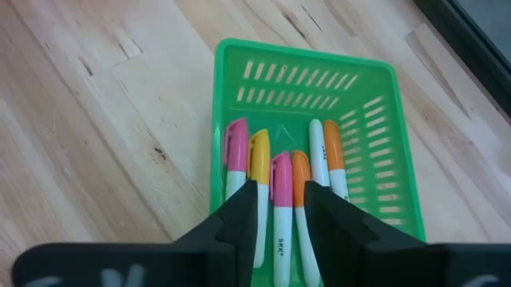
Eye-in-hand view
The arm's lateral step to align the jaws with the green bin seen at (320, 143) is 3.5 centimeters right.
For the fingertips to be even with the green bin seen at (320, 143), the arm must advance 8.0 centimeters.
